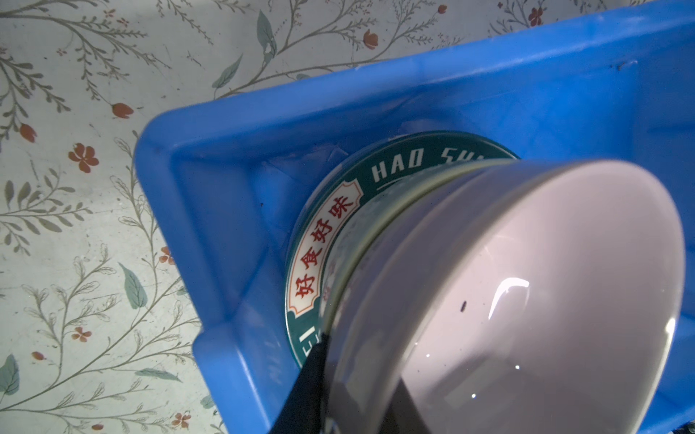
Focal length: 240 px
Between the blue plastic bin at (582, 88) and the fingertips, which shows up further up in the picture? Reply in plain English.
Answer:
The blue plastic bin at (582, 88) is further up in the picture.
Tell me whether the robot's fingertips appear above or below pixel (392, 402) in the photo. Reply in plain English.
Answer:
The robot's fingertips appear above pixel (392, 402) in the photo.
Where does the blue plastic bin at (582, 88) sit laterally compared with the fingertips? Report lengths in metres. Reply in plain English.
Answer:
0.200 meters to the right, approximately.
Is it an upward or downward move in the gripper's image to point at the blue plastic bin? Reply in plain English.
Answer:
Shift up, then it points at the blue plastic bin.
